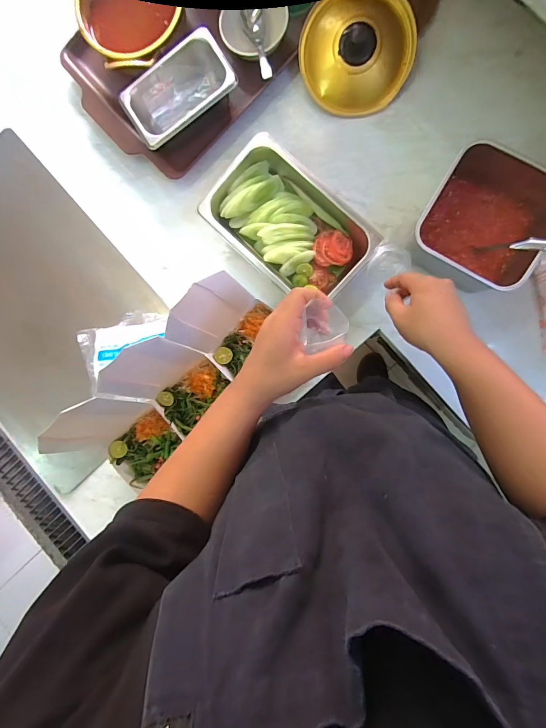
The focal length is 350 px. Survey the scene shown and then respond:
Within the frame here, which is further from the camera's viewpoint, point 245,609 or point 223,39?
point 223,39

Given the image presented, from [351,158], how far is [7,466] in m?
1.797

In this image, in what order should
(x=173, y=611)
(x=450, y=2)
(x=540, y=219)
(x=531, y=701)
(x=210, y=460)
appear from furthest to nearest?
1. (x=450, y=2)
2. (x=540, y=219)
3. (x=210, y=460)
4. (x=173, y=611)
5. (x=531, y=701)

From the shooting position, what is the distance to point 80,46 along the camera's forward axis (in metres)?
0.619

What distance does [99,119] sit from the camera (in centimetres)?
60.9

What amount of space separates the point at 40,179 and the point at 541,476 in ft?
2.826

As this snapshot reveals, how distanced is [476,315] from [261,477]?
467mm

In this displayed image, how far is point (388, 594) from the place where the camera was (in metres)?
0.161

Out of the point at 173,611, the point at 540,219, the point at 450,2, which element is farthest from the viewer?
the point at 450,2

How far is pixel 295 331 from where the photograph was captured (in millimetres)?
365

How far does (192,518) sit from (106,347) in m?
0.409

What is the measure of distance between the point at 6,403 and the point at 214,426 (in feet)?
1.757

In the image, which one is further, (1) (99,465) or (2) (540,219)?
(1) (99,465)

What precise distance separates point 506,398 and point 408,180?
38.9cm

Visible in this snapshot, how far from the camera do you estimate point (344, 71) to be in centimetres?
55.2

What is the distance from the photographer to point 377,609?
5.91 inches

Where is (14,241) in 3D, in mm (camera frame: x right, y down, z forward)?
(-476, -225, 654)

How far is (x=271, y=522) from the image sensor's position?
250 millimetres

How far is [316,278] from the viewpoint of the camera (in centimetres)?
58.9

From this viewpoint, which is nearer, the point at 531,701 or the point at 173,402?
the point at 531,701

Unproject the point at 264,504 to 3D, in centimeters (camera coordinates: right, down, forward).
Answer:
(-0.7, 10.9, 27.6)

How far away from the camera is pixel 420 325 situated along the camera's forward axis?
1.299 feet

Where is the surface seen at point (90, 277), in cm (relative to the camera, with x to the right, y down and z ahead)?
(-35.0, -16.6, 68.1)
